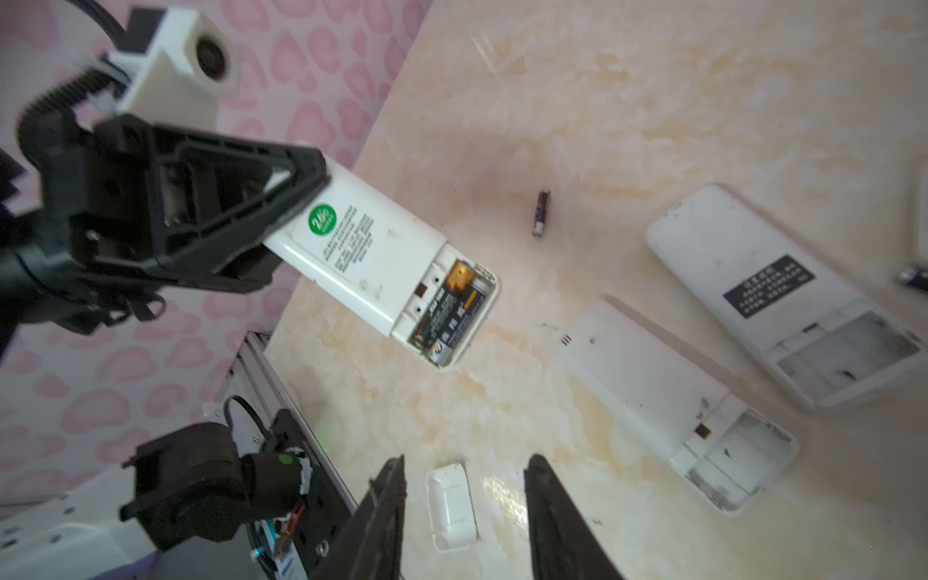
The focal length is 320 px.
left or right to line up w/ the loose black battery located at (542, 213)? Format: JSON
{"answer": "right"}
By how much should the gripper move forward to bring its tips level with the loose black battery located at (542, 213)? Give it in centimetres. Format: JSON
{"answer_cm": 23.1}
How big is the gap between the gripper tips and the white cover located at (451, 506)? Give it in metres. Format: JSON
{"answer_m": 0.210}
